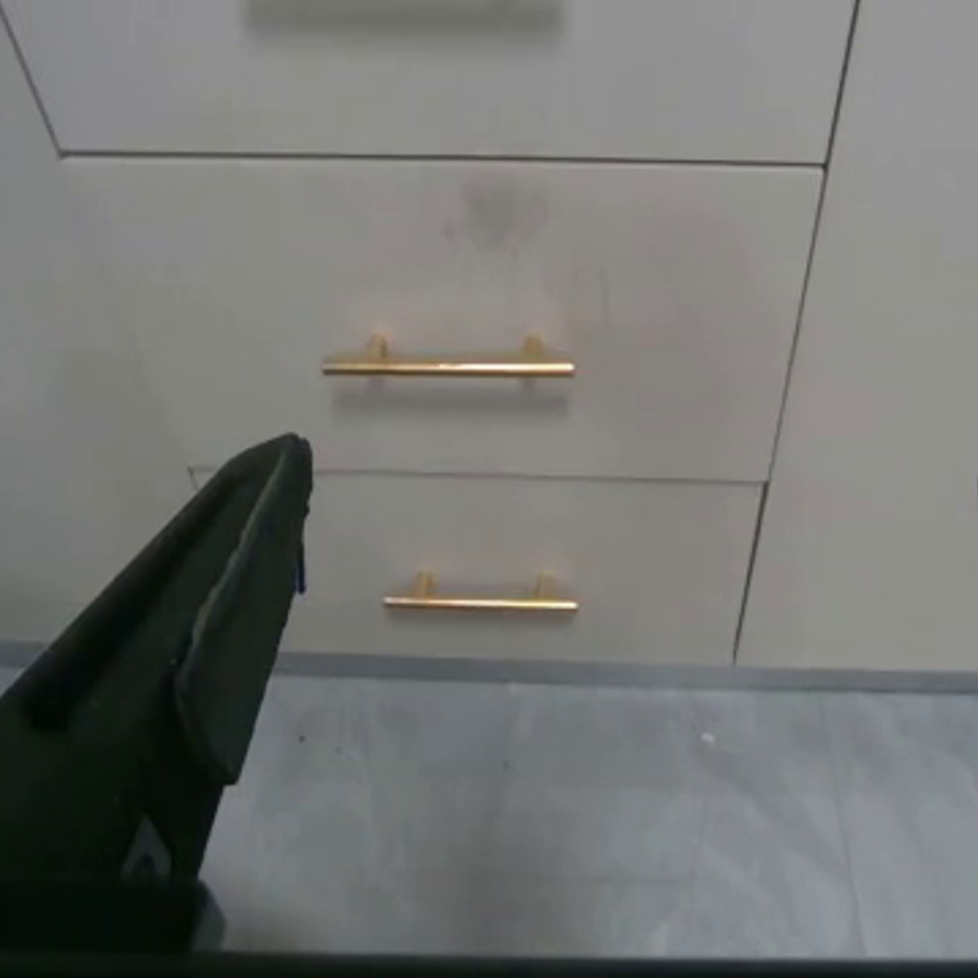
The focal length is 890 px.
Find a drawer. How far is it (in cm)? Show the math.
Position in the image: (612, 80)
Edges: (36, 81), (838, 81)
Size in pixels = 838 − 36 = 802 px
Actual size ≈ 41.0 cm
Distance = focal length × actual size ÷ size in pixels = 890 × 41.0 ÷ 802 = 45.5 cm
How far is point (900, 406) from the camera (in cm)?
59.8
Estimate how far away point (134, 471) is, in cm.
65.8
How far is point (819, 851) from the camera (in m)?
0.737
